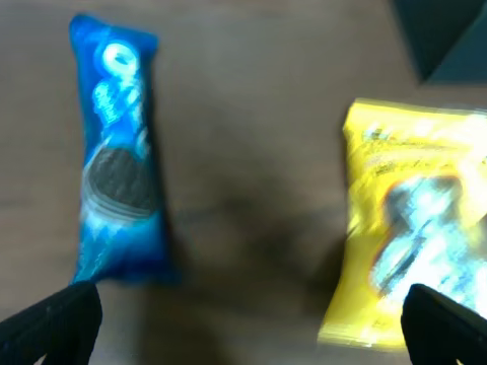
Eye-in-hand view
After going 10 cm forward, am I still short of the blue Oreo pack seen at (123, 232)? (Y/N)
N

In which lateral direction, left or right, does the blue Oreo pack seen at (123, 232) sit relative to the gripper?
left

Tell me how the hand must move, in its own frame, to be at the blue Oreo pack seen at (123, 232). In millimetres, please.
61 mm left, 21 mm down, 64 mm forward

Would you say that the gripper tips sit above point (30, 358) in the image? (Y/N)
Y

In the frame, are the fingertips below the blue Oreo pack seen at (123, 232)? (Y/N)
Y

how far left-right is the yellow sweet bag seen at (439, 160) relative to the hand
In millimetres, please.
108 mm right

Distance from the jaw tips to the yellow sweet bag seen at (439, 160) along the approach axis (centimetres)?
roughly 10.0 cm

